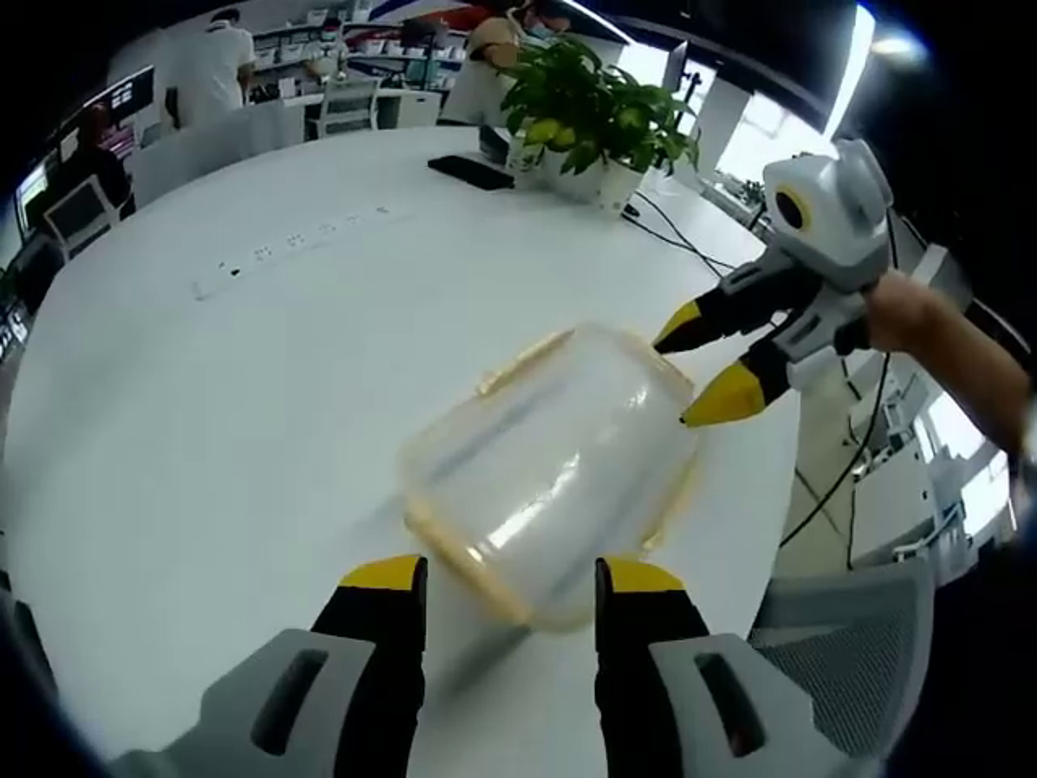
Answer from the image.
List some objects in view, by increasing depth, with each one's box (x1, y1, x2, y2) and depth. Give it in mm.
- black rectangular device: [428, 156, 514, 191]; 518 mm
- green potted plant: [740, 180, 765, 209]; 2392 mm

